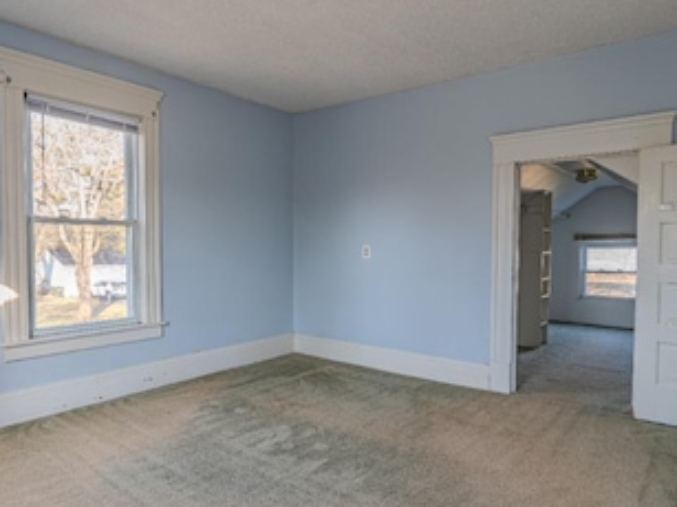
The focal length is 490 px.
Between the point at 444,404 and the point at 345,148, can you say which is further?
the point at 345,148

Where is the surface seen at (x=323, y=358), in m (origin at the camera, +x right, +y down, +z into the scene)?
(-0.25, 1.12, 5.24)

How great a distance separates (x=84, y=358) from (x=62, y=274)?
2.14 feet

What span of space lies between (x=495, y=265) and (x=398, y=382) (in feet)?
4.21

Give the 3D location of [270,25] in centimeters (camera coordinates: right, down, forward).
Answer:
(-50, -148, 323)

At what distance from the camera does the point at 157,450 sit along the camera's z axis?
271 centimetres

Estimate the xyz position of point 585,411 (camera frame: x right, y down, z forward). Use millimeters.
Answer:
(1704, 1165, 3977)

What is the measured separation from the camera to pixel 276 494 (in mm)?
2350

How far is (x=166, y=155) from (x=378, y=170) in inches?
80.4

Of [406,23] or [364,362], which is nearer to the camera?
[406,23]

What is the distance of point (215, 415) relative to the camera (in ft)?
11.0

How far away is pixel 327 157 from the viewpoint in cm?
527

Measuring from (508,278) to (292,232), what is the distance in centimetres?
224

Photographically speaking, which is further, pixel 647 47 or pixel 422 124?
pixel 422 124

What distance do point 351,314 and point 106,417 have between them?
8.70 ft

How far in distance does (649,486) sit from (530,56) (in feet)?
9.79

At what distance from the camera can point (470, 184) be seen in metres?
4.52

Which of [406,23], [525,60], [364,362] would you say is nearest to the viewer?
[406,23]

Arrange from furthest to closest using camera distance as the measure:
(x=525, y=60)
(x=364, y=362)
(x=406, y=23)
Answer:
(x=364, y=362) → (x=525, y=60) → (x=406, y=23)

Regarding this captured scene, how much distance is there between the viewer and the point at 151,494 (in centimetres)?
223

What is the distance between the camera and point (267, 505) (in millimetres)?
2243

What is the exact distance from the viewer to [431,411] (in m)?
3.77

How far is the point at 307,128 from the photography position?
5.39 metres
